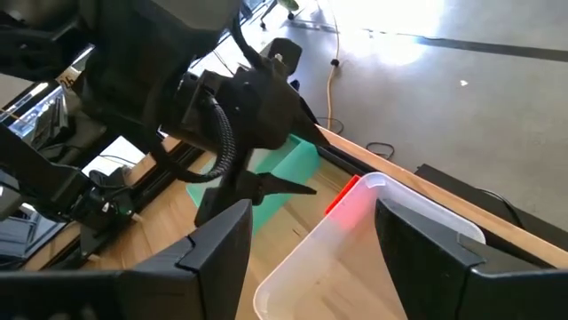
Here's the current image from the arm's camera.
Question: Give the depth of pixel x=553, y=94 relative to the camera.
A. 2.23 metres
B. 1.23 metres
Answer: B.

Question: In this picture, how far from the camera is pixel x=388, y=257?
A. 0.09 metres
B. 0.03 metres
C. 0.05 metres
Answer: A.

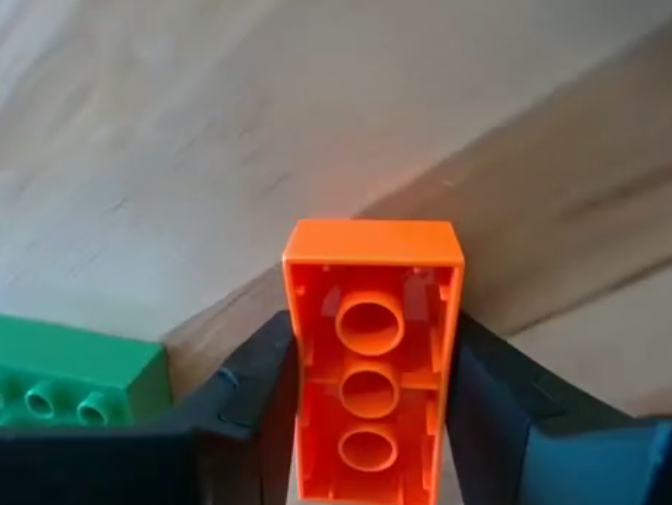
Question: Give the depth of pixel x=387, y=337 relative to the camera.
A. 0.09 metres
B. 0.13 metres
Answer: A.

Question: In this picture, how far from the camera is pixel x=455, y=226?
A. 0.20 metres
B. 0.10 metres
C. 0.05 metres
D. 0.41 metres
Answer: B.

